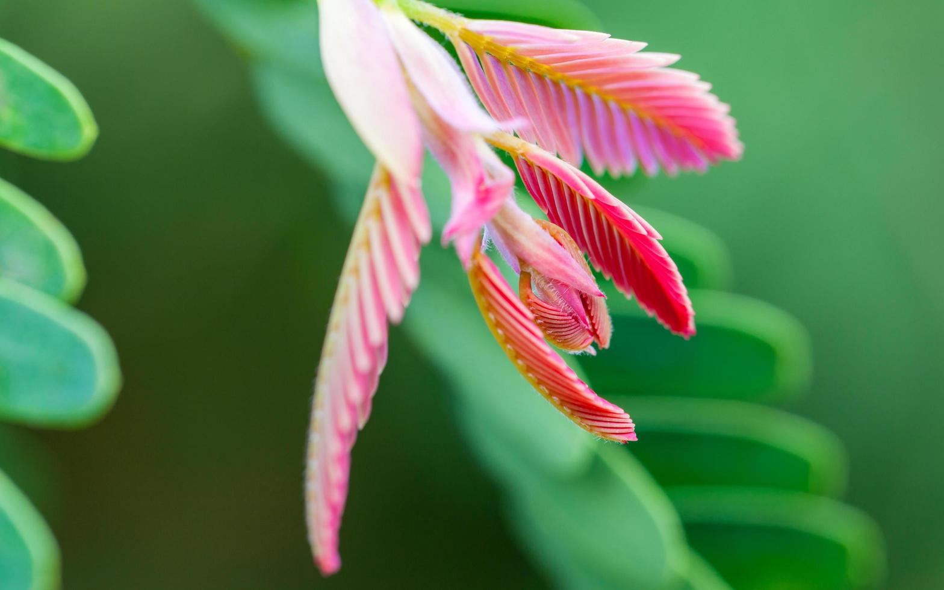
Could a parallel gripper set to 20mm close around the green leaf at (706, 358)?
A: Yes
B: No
A
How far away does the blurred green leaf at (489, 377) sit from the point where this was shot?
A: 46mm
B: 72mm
B
